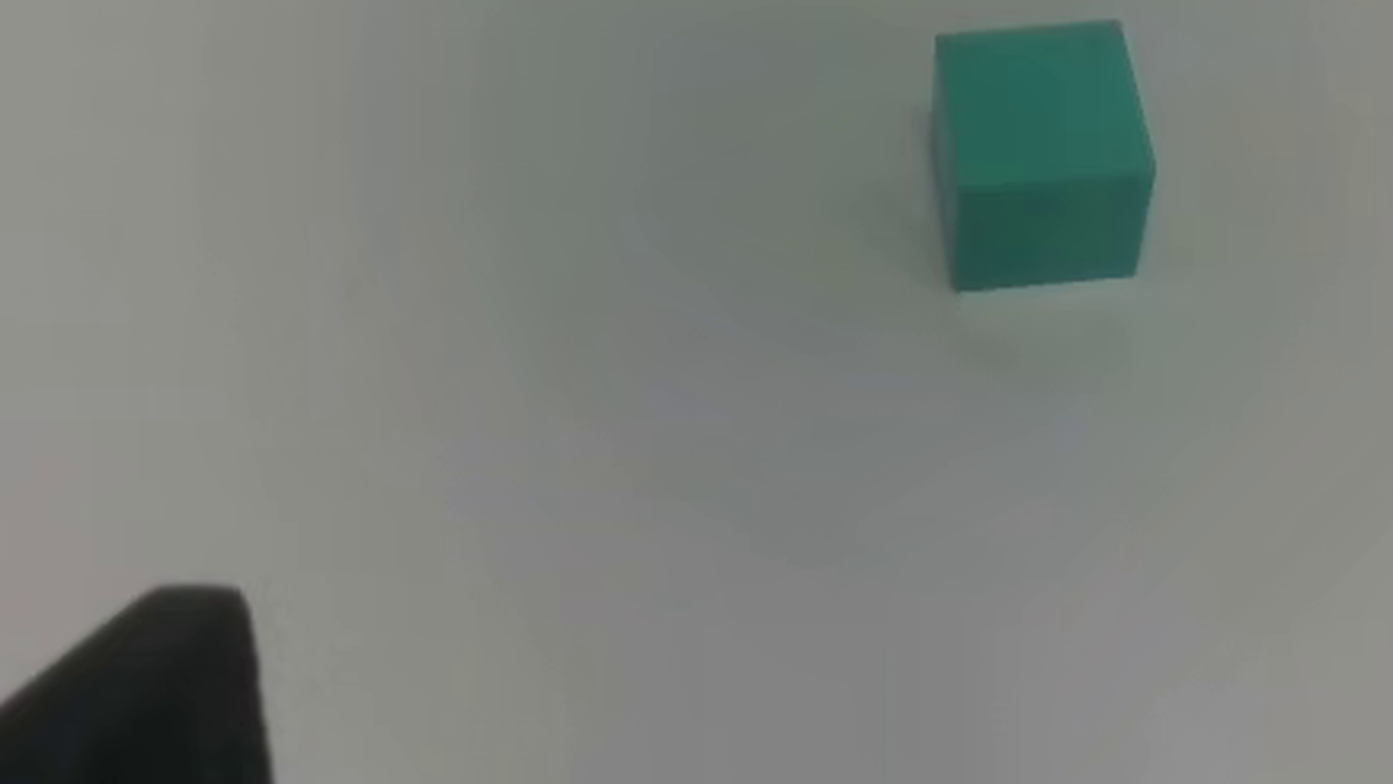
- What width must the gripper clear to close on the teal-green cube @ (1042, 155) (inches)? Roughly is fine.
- The teal-green cube @ (1042, 155) is roughly 2 inches across.
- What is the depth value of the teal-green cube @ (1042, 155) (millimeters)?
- Relative to the camera, the teal-green cube @ (1042, 155) sits at a depth of 394 millimeters.
